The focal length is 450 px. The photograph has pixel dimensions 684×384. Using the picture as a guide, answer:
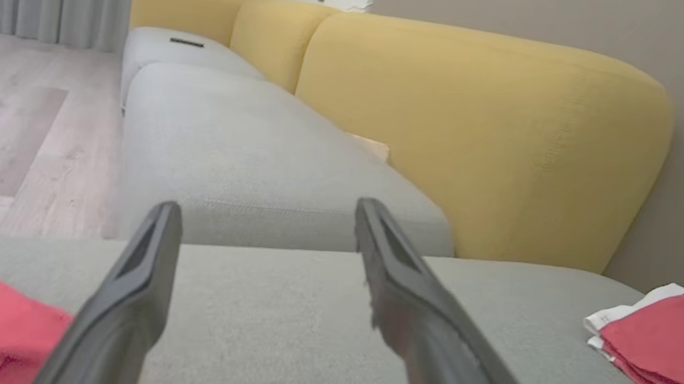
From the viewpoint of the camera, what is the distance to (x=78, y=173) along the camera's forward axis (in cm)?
128.9

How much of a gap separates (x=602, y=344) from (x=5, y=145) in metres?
1.612

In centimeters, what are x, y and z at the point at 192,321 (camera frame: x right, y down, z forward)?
(-11.2, 9.8, 32.8)

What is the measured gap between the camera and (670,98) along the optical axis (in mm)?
937

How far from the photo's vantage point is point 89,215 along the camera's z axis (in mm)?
1095

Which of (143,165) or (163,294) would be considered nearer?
(163,294)

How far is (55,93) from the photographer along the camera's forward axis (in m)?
1.953

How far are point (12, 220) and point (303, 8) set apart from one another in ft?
4.494

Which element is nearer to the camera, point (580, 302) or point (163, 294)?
point (163, 294)

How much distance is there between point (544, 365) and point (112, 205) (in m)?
1.116

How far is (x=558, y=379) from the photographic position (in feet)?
1.335

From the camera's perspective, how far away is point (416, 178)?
3.467 feet

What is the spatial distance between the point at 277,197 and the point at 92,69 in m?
2.553

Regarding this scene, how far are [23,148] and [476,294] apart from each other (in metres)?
1.458

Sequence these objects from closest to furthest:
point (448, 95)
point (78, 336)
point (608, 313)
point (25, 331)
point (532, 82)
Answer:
1. point (78, 336)
2. point (25, 331)
3. point (608, 313)
4. point (532, 82)
5. point (448, 95)

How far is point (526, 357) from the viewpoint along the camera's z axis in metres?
0.423

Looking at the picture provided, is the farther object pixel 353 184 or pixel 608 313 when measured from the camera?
pixel 353 184

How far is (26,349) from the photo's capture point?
0.588 ft

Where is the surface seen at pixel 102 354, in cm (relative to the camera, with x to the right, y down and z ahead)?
(-3.6, 2.5, 6.3)

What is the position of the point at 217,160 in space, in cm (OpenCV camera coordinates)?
(-20.8, -5.3, 72.9)

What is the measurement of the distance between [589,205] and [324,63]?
955 millimetres

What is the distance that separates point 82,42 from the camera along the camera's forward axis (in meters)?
3.153

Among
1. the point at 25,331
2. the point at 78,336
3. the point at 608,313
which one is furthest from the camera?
the point at 608,313
